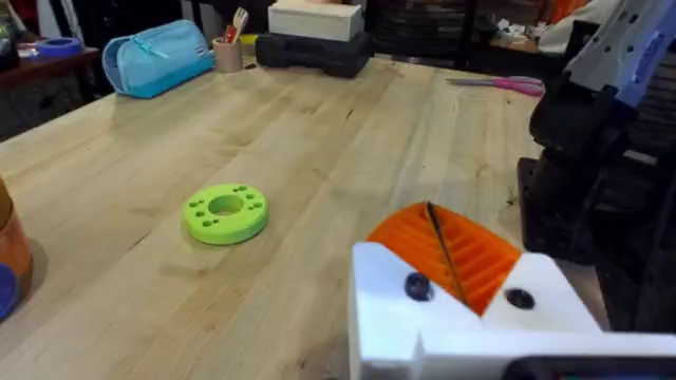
| the surface at 524,88 depth (from camera) (centimetres) | 81.2 |
| further back: the surface at 111,151 or the surface at 399,125 | surface at 399,125 |
| sensor-to-surface at 371,143 distance (centimetres) | 59.6 |
| the surface at 214,168 z-depth (centimetres) | 52.0 |
